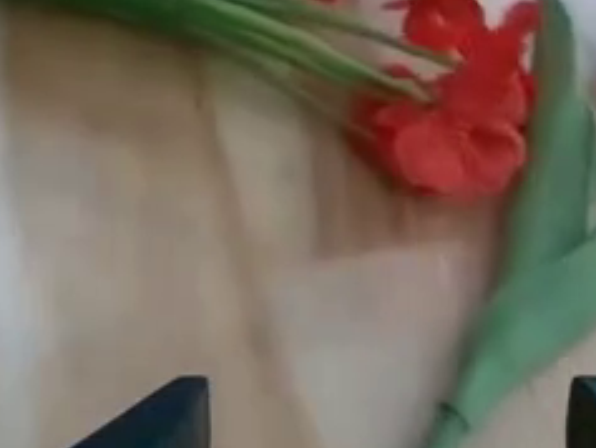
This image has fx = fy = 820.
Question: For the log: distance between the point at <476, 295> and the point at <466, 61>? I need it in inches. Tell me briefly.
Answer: Looks like 2 inches.

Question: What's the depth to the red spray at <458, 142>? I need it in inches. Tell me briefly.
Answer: Depth: 7 inches.

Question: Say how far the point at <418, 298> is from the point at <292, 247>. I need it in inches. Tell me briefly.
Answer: About 1 inch, straight-line.

